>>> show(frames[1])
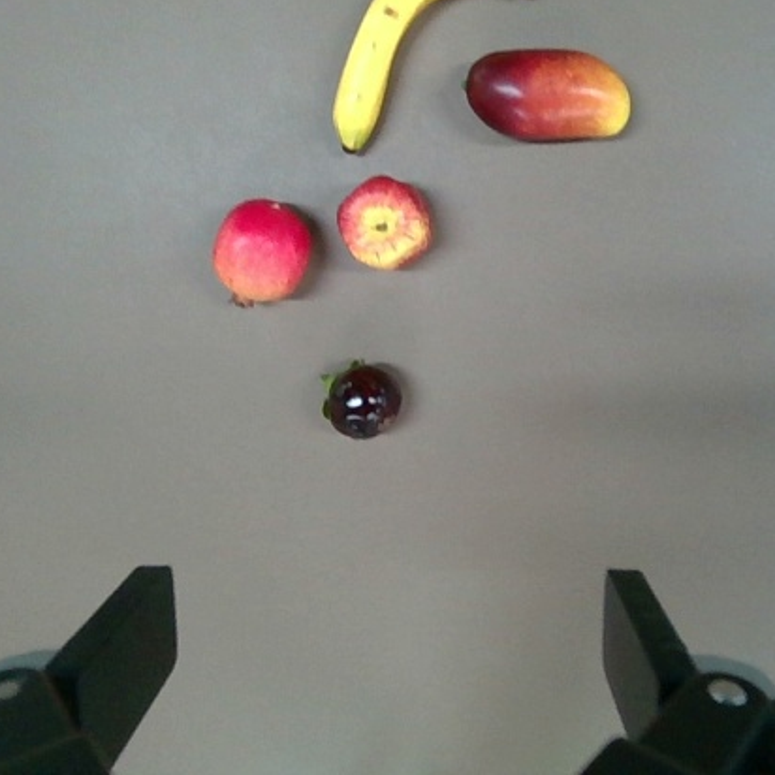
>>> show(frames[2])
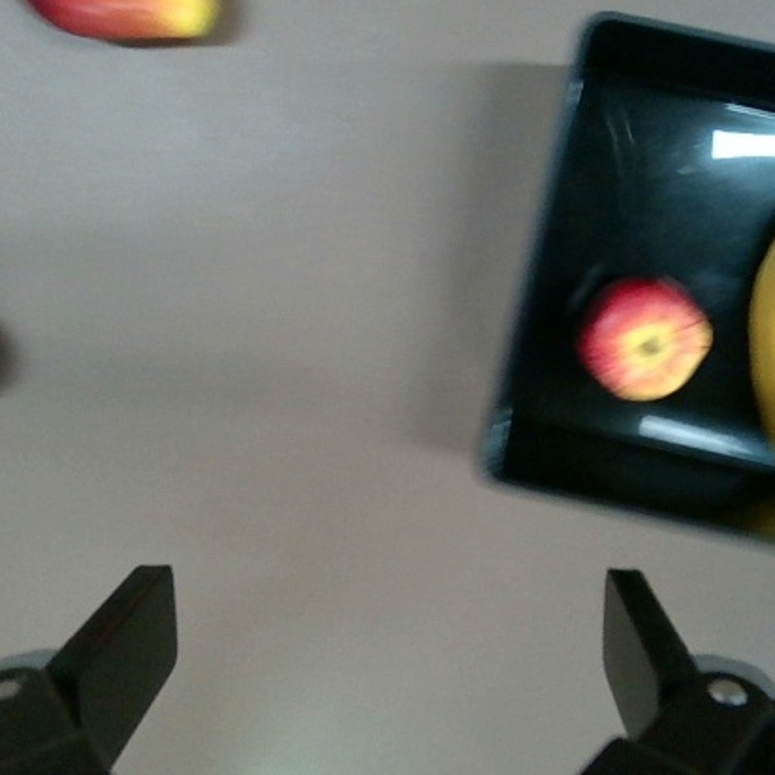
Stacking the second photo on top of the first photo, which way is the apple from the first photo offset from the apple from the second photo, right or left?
left

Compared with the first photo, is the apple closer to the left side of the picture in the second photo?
no

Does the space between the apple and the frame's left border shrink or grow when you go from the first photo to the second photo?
grow

